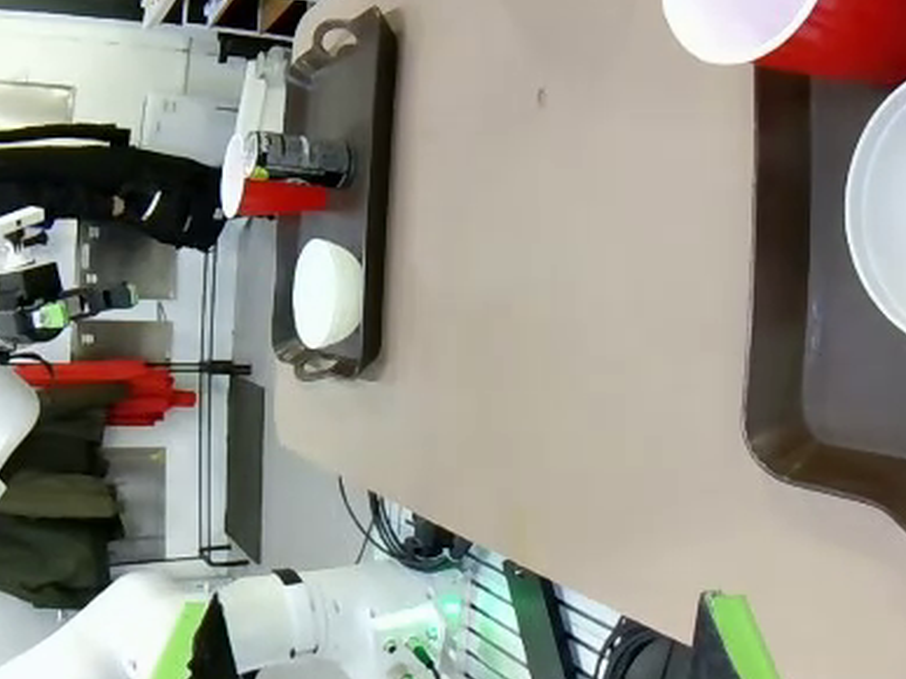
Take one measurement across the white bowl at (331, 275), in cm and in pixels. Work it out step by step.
True span ≈ 11.0 cm
Opposite edges: (327, 242), (327, 347)
Span in pixels = 347 − 242 = 105 px
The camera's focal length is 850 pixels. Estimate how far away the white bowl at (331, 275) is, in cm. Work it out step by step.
Depth = focal length × true span / span in pixels = 850 × 11.0 / 105 = 89.0 cm
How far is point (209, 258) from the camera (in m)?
4.113
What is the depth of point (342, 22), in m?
0.878
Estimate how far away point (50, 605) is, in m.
3.826
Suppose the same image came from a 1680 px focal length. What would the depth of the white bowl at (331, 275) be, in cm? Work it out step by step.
Depth = focal length × true span / span in pixels = 1680 × 11.0 / 105 = 176.0 cm
